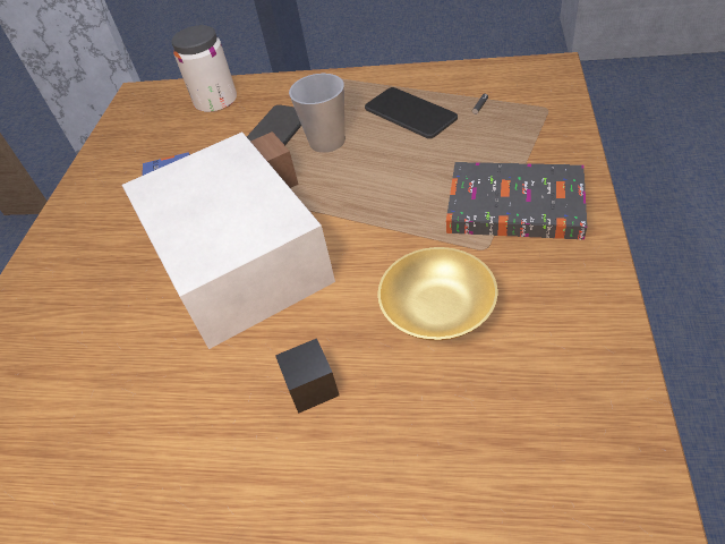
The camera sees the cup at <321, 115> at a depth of 877mm.
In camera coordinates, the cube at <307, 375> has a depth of 617mm.
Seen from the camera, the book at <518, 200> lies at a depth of 781mm.
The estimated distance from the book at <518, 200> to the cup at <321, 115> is 307mm.
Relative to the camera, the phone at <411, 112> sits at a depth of 964mm.
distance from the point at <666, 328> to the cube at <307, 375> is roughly 1281mm
